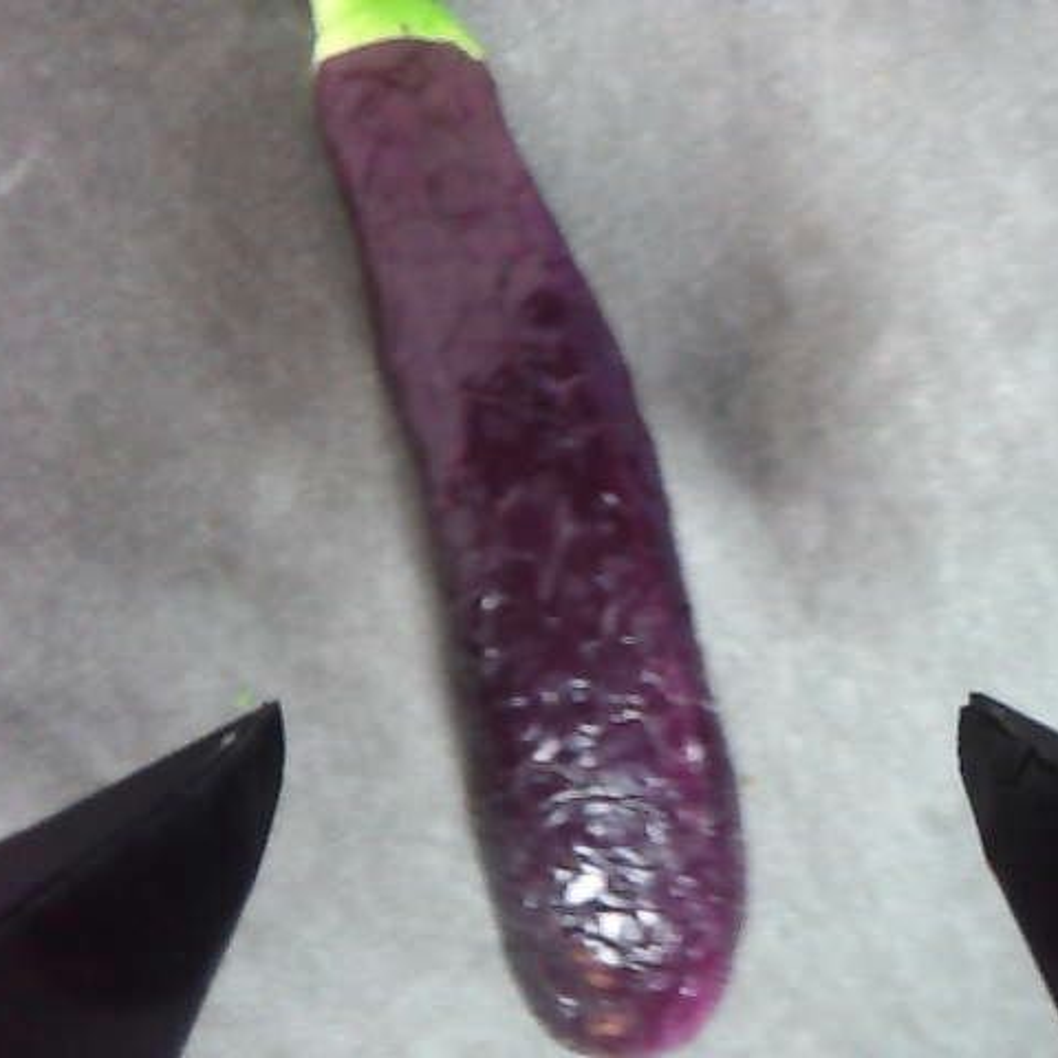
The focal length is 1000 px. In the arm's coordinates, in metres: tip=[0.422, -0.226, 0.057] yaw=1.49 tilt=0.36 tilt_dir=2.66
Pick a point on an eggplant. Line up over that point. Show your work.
Eggplant: pixel (565, 642)
Spot straight below the gripper: (614, 716)
Error right in the picture ~ -0.007 m
Error up in the picture ~ 0.010 m
Picture right, in the arm's axes = (cos(yaw), sin(yaw)) = (cos(1.49), sin(1.49)) = (0.081, 0.997)
Picture up, in the arm's axes = (-sin(yaw), cos(yaw)) = (-0.997, 0.081)
Move = error right * picture right + error up * picture up = -0.007 * (0.081, 0.997) + 0.010 * (-0.997, 0.081) = (-0.011, -0.006) m
Goal = tip + move = (0.422, -0.226) + (-0.011, -0.006) = (0.411, -0.232) m
Distance to move = sqrt((-0.011)**2 + (-0.006)**2) = 0.013 m
Lined up already (within 0.02 m)? 0.013 < 0.02, so yes
